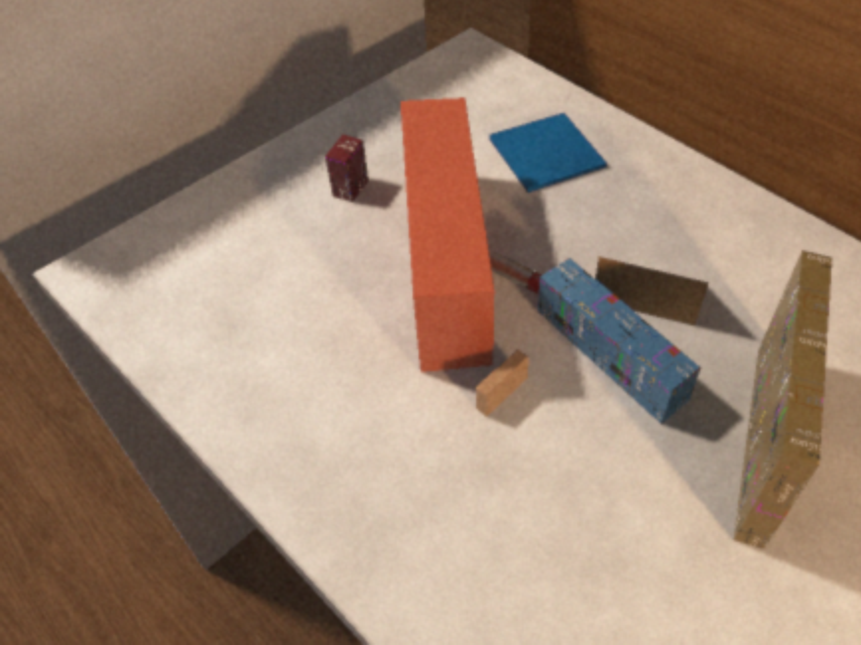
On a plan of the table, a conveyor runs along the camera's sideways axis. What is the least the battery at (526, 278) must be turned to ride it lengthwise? 36°.
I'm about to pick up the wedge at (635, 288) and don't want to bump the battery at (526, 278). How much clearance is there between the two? 3.6 centimeters.
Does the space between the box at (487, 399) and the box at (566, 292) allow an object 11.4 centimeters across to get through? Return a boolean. False
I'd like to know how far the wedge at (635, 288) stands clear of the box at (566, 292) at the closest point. 1.2 centimeters.
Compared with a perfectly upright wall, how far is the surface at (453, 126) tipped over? 90°.
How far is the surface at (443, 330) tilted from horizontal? 90°.
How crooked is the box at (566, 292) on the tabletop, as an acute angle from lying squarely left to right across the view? 53°.
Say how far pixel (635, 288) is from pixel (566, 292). 7.1 centimeters.
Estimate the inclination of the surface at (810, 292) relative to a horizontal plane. 1°.
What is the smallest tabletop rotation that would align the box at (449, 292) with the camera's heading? 0°.
